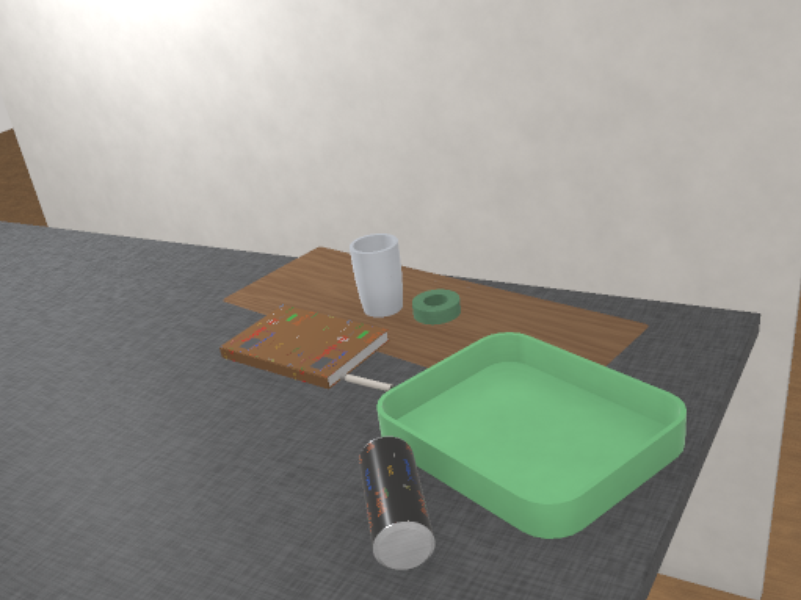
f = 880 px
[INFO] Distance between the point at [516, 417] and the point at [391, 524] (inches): 9.6
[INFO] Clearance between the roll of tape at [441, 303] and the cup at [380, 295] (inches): 0.7
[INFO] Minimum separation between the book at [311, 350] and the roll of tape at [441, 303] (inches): 2.1
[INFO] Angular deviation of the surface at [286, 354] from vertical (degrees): 90
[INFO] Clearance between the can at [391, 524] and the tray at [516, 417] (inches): 0.4
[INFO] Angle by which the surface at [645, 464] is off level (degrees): 90
